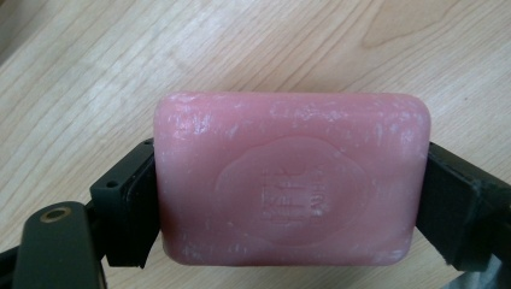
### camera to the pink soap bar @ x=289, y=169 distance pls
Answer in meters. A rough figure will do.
~0.07 meters.

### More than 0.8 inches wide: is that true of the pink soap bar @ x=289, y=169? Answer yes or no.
Yes.

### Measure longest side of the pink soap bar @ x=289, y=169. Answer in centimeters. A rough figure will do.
~7 centimeters.

